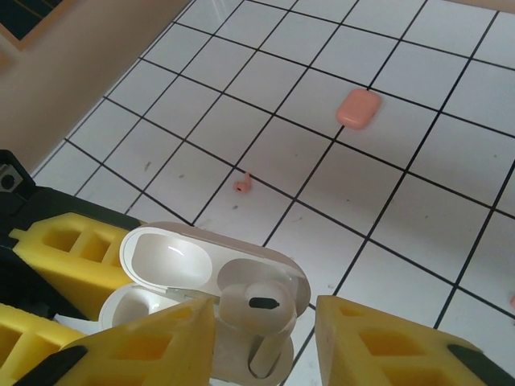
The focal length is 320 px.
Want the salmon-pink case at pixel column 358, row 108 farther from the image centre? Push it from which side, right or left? left
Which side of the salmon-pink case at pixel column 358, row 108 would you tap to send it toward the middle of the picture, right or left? right
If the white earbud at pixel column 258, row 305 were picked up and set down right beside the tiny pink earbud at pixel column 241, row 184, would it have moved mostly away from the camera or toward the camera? away from the camera
